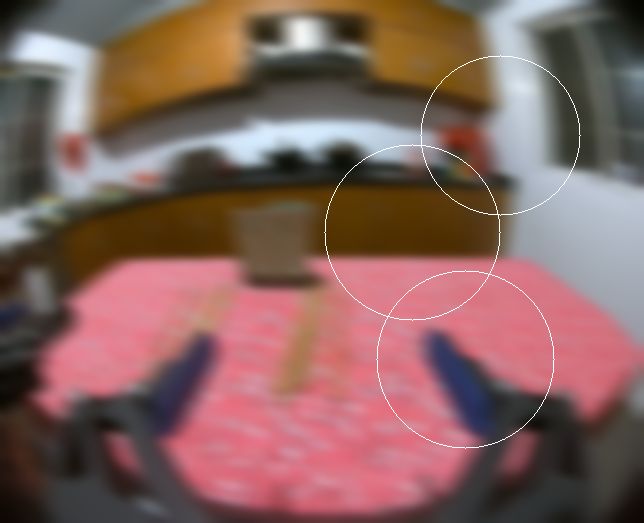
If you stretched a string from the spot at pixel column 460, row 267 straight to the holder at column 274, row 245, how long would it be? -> 427 mm
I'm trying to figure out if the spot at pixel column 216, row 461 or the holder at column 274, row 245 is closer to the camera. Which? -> the spot at pixel column 216, row 461
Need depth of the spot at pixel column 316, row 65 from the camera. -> 1391 mm
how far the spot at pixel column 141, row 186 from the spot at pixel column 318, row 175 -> 1616 mm
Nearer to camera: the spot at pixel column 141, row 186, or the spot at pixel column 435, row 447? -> the spot at pixel column 435, row 447
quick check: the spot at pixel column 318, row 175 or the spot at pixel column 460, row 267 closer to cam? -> the spot at pixel column 460, row 267
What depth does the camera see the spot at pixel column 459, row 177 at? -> 1814 mm
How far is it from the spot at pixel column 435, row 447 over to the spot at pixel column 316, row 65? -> 1992 mm
